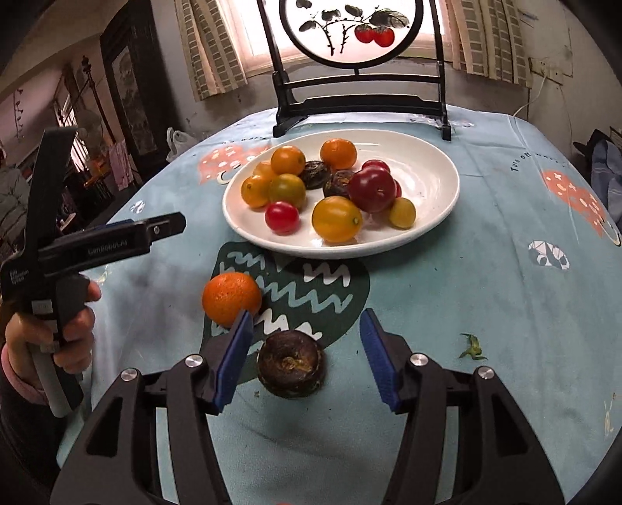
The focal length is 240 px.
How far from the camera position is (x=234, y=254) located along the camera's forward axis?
223 millimetres

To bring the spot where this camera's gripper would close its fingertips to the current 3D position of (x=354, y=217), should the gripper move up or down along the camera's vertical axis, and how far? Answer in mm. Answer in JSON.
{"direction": "up", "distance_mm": 63}

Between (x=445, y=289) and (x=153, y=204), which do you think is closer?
(x=445, y=289)

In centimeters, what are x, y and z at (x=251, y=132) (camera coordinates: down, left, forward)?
(-30.4, 14.2, 53.4)

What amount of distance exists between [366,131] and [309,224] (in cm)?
19.7

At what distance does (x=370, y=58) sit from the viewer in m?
0.33

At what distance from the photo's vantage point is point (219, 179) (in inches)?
14.07

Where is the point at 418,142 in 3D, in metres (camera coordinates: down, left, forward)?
(-0.143, -0.142, 0.262)

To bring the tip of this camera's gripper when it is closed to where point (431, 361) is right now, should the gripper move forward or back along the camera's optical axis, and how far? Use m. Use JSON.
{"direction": "back", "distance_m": 0.057}

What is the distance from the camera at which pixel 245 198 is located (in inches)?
9.65

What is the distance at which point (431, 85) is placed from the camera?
73.2cm

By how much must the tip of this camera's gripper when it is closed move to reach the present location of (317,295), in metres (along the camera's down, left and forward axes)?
(-0.004, -0.006, 0.051)

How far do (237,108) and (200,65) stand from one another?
39.0 cm

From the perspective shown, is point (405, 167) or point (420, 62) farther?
point (420, 62)

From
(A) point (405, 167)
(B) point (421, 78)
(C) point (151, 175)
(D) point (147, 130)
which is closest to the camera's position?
(A) point (405, 167)

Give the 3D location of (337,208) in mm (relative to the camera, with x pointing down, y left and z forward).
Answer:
(-35, -22, 178)

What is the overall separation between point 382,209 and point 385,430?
6.25 inches

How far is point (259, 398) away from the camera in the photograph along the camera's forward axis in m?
0.13

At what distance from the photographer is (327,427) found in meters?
0.11

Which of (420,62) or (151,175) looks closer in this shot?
(420,62)

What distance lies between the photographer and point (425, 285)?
0.16m

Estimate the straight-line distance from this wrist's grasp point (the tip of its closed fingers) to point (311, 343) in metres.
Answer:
0.02

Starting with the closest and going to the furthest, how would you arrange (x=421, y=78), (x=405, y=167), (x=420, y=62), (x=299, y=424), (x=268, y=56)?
1. (x=299, y=424)
2. (x=405, y=167)
3. (x=421, y=78)
4. (x=420, y=62)
5. (x=268, y=56)

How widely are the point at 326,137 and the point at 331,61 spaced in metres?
0.23

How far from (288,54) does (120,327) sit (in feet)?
4.16

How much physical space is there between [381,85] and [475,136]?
729 millimetres

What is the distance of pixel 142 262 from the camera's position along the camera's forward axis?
257 millimetres
